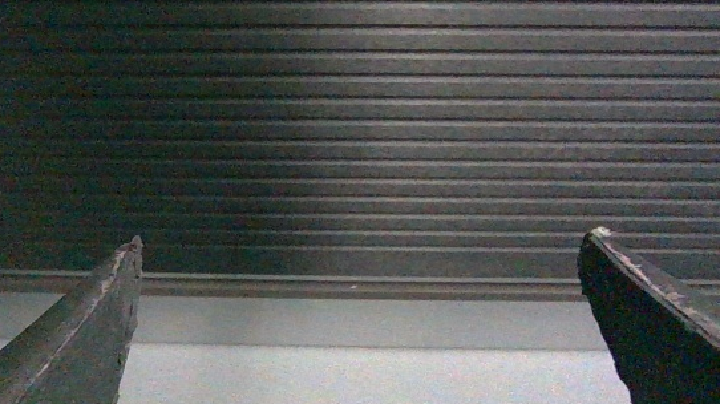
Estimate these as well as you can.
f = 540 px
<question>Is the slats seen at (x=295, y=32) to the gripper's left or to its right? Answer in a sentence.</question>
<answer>In this image, the slats seen at (x=295, y=32) sit on the gripper's left.</answer>
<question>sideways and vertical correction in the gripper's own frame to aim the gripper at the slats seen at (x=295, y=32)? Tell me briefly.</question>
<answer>The gripper should go 2.5 centimeters left and 8.1 centimeters down.</answer>
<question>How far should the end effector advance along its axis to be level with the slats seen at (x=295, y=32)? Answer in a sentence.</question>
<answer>Projected onto the approach axis, the distance from the fingertips to the slats seen at (x=295, y=32) comes to 36.0 centimeters.</answer>
